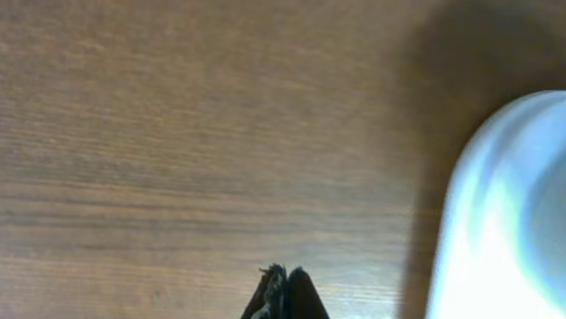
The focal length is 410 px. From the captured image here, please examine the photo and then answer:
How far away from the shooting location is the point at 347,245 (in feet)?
0.759

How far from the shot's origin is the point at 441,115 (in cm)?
23.8

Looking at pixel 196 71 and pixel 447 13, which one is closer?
pixel 196 71

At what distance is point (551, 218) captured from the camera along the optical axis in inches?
7.60

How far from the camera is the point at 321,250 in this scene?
22.7 centimetres

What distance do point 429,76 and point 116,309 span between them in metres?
0.209

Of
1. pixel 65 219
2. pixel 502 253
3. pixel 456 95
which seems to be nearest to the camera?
pixel 65 219

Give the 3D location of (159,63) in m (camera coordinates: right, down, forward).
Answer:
(-0.059, -0.046, 0.195)

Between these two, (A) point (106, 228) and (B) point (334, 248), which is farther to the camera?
(B) point (334, 248)

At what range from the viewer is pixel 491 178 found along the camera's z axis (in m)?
0.213

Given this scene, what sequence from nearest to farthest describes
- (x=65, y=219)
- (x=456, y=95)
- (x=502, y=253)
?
(x=65, y=219) < (x=502, y=253) < (x=456, y=95)

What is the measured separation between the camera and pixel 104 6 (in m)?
0.186

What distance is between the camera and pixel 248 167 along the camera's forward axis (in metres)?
0.212

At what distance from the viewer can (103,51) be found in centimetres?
18.8

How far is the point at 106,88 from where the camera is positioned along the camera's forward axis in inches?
7.49

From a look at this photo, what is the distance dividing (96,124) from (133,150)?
0.066ft

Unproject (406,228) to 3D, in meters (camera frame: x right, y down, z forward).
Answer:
(0.074, 0.041, 0.240)

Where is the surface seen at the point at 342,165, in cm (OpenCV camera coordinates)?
(3.3, 0.3, 22.5)

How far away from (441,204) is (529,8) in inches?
5.37

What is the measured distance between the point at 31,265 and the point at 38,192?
0.035 meters

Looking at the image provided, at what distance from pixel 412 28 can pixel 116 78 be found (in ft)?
0.528

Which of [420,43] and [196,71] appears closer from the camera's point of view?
[196,71]

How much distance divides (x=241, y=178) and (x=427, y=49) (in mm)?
130
